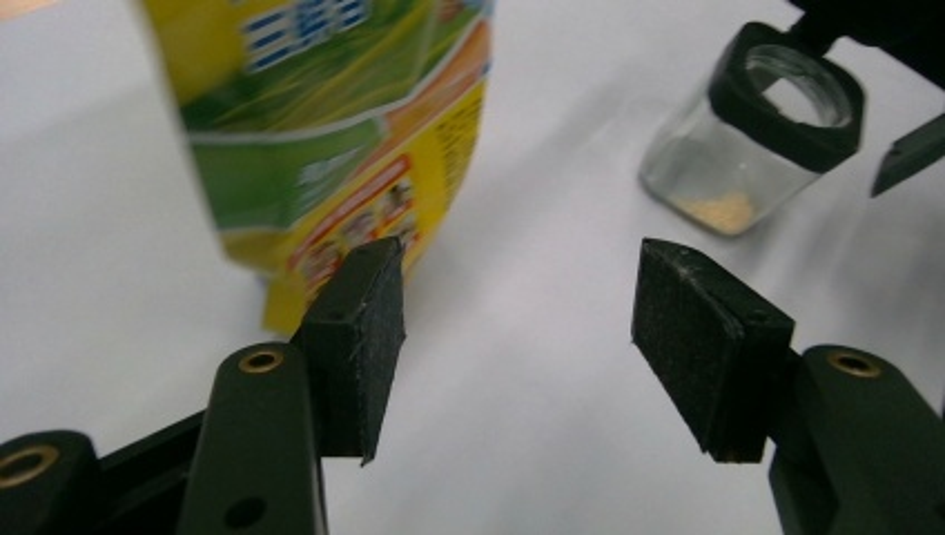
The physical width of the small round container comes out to 7.1 cm.
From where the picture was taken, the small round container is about 22.7 cm away.
